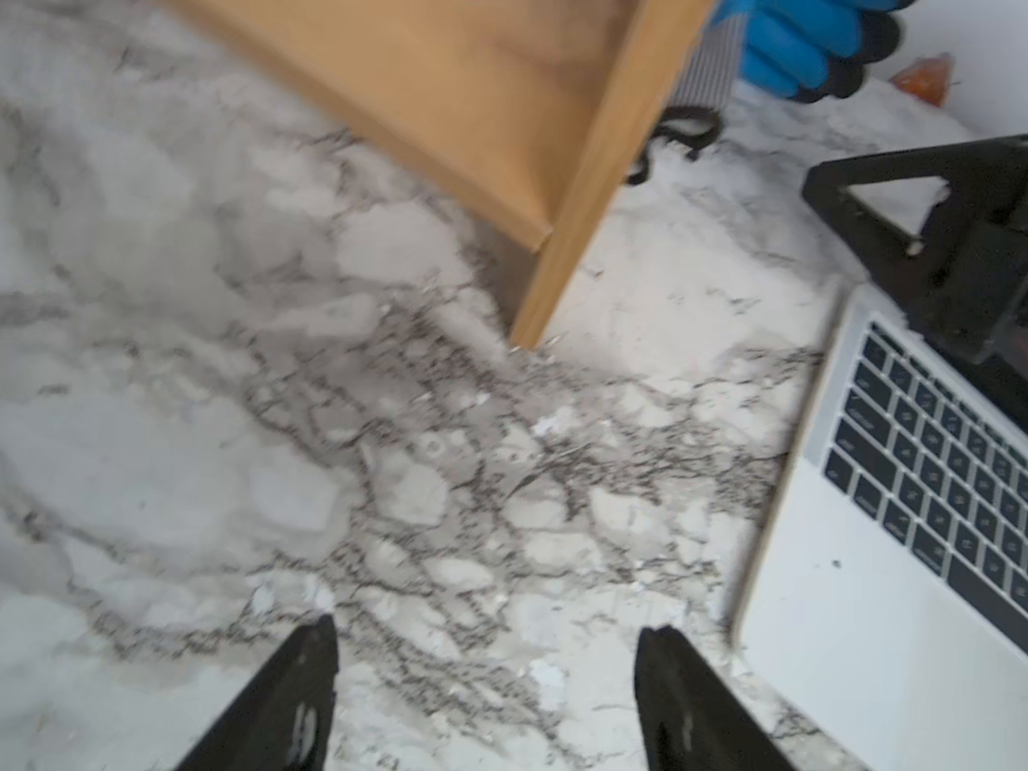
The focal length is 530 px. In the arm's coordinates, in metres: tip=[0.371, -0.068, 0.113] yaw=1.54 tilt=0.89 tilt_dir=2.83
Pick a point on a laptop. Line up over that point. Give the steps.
Laptop: pixel (985, 612)
Spot straight below the gripper: (386, 613)
Error right in the image ≈ 0.296 m
Error up in the image ≈ -0.004 m
Image right, in the arm's axes = (cos(yaw), sin(yaw)) = (cos(1.54), sin(1.54)) = (0.031, 1.000)
Image up, in the arm's axes = (-sin(yaw), cos(yaw)) = (-1.000, 0.031)
Move = error right * image right + error up * image up = 0.296 * (0.031, 1.000) + (-0.004) * (-1.000, 0.031) = (0.013, 0.296) m
New position = tip + move = (0.371, -0.068) + (0.013, 0.296) = (0.384, 0.228) m
Length of the move = sqrt(0.013^2 + 0.296^2) = 0.296 m
Lined up already (within 0.02 m)? 0.296 >= 0.02, so no
